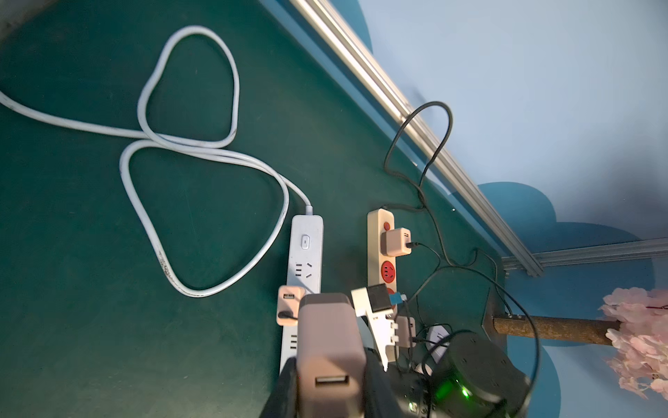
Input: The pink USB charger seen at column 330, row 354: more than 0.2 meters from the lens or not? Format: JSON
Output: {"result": false}
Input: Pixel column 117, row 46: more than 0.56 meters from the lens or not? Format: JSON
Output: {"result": false}
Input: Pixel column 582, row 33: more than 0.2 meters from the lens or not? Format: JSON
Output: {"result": true}
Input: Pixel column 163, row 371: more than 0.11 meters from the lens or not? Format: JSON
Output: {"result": true}
